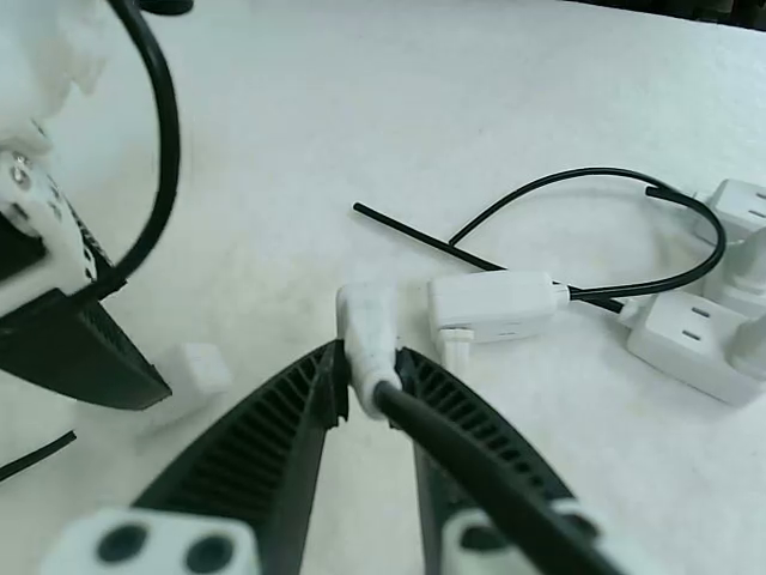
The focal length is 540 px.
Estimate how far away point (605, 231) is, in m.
0.264
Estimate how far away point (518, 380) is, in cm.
22.5
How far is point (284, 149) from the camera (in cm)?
30.9
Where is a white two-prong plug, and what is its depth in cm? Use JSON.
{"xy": [362, 330], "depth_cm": 13.6}
